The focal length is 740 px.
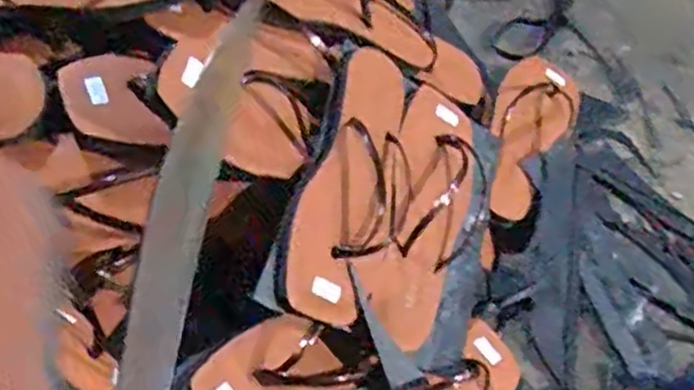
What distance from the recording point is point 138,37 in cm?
56.3

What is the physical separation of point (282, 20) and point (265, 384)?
0.986 feet

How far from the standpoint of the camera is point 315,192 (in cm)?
56.8

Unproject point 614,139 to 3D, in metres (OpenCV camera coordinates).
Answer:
(0.295, -0.062, 0.815)

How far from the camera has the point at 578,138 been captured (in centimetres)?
79.1

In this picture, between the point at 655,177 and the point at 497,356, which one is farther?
the point at 655,177

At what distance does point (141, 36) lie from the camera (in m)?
0.563

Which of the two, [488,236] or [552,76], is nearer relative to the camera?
[488,236]

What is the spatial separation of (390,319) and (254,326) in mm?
107

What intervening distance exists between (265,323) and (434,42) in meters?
0.346

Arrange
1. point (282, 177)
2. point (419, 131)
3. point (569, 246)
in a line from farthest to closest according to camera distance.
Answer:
1. point (569, 246)
2. point (419, 131)
3. point (282, 177)

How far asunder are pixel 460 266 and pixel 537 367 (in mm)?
110

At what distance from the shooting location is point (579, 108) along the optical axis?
32.10 inches

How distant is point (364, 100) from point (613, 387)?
336 mm

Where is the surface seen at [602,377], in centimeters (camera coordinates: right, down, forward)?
(22.7, 16.2, 65.8)

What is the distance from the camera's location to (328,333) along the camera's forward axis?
1.860ft

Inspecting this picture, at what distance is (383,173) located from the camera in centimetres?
61.3

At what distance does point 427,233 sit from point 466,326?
0.089m

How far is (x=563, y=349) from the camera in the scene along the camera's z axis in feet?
2.183

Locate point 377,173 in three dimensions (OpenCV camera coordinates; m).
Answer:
(0.025, -0.018, 0.608)

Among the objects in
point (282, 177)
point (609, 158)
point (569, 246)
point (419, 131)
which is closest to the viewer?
point (282, 177)

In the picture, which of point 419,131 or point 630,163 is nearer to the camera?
point 419,131

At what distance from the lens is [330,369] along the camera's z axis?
1.875 ft
